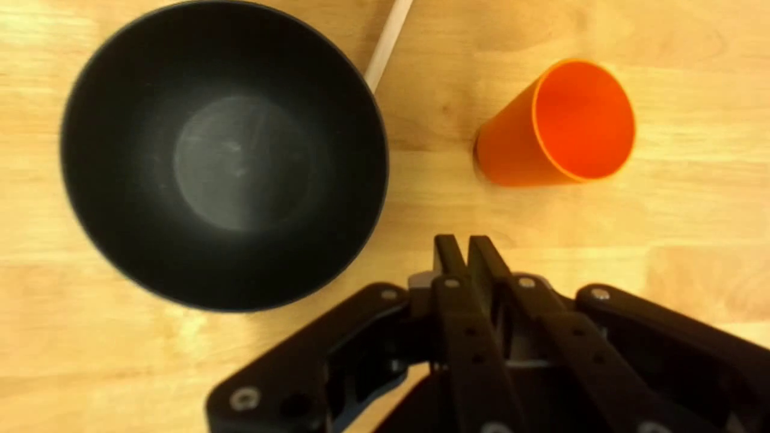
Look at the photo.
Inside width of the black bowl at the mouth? 163 mm
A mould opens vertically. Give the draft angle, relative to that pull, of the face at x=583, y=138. 5°
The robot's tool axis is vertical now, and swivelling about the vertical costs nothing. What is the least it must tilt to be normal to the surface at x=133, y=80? 68°
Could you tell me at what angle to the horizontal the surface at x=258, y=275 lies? 71°
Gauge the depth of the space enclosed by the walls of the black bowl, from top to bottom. 62 mm
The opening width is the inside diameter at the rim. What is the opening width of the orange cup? 60 mm
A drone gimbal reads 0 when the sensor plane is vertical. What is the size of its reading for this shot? 76°
